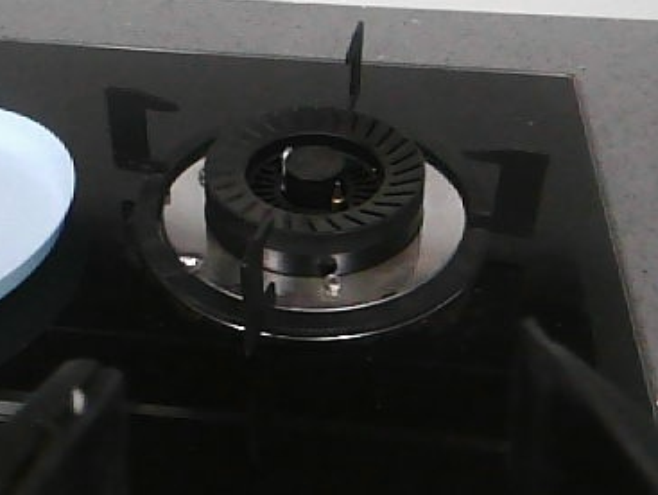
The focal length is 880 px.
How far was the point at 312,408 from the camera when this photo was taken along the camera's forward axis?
361 mm

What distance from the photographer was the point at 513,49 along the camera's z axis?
61.9cm

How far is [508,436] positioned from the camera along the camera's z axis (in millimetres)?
354

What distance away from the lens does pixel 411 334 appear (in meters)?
0.392

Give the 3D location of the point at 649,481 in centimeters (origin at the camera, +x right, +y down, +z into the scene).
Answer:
(2.9, 2.1, 8.3)

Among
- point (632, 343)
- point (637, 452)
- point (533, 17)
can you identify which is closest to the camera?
point (637, 452)

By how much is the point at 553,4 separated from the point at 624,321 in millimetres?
331

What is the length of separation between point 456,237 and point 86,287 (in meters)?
0.178

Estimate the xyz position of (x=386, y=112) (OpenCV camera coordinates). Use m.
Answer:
(0.035, -0.083, 0.540)

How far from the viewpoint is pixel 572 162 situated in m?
0.504

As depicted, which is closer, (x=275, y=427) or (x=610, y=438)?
(x=610, y=438)

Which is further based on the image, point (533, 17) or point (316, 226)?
point (533, 17)

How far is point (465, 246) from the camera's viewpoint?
42.4cm

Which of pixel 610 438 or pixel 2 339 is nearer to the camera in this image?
pixel 610 438

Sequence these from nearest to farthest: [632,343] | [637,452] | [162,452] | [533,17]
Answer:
[637,452] < [162,452] < [632,343] < [533,17]

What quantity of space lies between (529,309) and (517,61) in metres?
0.251

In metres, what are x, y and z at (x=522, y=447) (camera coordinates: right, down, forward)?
(0.025, 0.025, 0.117)

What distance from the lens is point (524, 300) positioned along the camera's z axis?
0.413 m

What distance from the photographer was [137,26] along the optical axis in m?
0.634

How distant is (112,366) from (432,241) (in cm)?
16.3

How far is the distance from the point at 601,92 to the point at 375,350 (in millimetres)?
284

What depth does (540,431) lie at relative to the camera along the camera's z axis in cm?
10.8

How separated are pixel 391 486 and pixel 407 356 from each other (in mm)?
65
